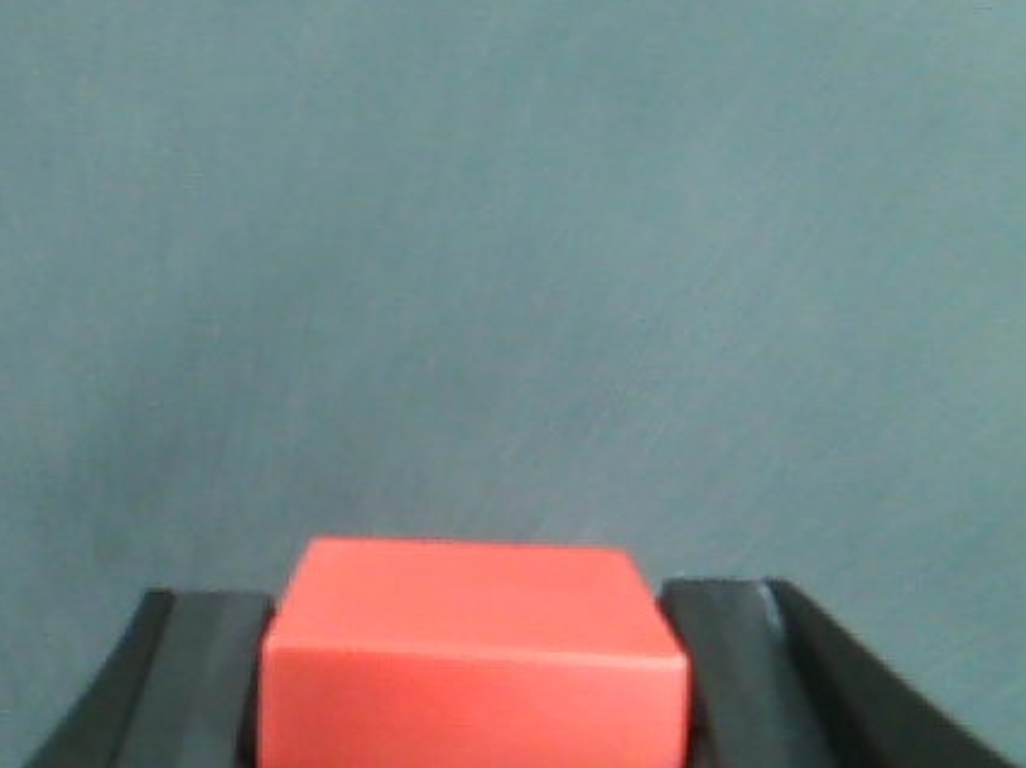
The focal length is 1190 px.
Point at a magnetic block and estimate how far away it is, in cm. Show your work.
Location: (478, 701)
Opposite edges: (261, 749), (685, 749)
Span in pixels = 685 - 261 = 424 px
Actual span ~ 3.5 cm
Distance from the camera = focal length * actual span / span in pixels = 1190 * 3.5 / 424 = 9.8 cm
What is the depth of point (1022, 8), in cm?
44.6
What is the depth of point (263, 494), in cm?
33.7
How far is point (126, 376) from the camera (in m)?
0.348
